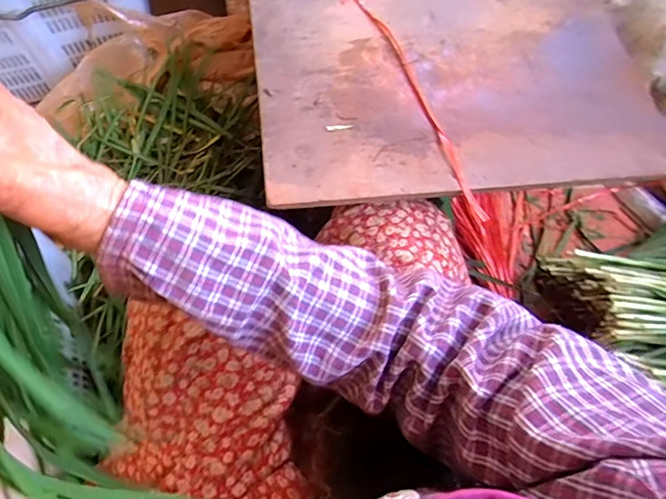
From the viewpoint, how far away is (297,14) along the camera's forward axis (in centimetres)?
56.1

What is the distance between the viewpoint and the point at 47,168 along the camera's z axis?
19.8 cm

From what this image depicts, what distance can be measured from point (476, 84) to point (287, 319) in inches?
16.26

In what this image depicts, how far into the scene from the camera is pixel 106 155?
780mm

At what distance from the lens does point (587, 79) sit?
0.586 m

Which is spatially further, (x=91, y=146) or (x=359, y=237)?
(x=91, y=146)

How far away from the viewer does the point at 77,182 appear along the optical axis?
20.7cm

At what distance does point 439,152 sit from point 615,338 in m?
0.380

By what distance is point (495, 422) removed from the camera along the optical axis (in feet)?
0.868

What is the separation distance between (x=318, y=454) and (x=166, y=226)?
0.776ft

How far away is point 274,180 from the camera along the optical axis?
47.1 centimetres

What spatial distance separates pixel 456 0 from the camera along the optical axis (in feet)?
2.009

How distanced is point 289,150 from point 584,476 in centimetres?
36.5

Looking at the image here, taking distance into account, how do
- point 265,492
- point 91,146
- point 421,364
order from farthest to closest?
point 91,146 → point 265,492 → point 421,364

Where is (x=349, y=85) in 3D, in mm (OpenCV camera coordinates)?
(17, -191, 528)

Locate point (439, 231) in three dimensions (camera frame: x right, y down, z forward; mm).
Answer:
(113, -22, 534)

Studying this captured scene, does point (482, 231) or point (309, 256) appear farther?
point (482, 231)

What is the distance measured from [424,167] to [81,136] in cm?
64.5

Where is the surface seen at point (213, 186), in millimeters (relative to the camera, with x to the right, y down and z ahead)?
(-195, -103, 725)

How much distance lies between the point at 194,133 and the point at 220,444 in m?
0.565

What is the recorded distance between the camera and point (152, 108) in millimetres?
787

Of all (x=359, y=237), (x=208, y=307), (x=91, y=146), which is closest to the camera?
(x=208, y=307)

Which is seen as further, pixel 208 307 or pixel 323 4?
pixel 323 4
